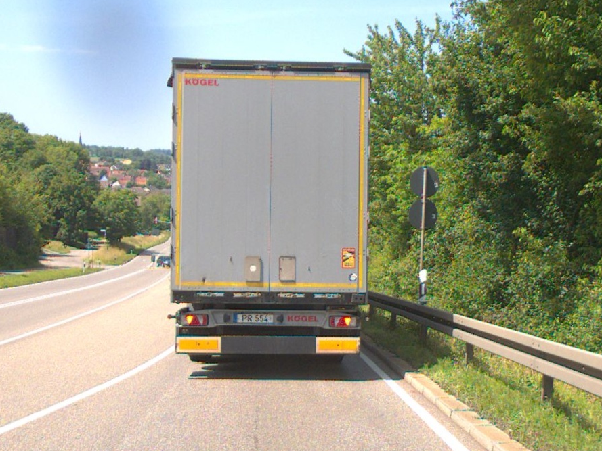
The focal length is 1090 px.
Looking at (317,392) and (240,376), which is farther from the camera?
(240,376)

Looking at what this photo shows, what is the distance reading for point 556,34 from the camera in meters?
16.2

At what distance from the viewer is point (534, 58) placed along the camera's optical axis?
1817 cm

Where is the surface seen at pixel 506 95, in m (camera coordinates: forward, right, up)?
(20.94, 3.93, 2.37)

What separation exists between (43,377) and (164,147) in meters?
3.29

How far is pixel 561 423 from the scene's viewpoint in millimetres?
8989

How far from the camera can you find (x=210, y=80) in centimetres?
1407

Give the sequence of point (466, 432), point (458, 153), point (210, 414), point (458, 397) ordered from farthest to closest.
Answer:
point (458, 153), point (458, 397), point (210, 414), point (466, 432)

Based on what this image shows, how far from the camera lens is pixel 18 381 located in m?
13.6

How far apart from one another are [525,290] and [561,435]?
13.1 m

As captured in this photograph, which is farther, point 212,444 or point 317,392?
point 317,392

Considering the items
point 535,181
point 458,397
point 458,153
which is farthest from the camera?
point 458,153

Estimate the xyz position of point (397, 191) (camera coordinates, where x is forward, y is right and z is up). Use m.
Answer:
(36.45, 3.20, 1.07)

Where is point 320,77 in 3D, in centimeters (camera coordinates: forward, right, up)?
(1411, 25, 181)

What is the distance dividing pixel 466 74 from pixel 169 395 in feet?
35.4

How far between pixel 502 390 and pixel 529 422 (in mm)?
2126

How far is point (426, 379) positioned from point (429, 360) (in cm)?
142

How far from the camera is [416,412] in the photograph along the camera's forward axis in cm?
1111

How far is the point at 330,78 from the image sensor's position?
1402 centimetres

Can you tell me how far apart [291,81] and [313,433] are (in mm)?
5695

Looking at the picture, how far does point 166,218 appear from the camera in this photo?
13885 millimetres

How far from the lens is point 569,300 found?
18913 millimetres

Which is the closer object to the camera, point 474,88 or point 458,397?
point 458,397
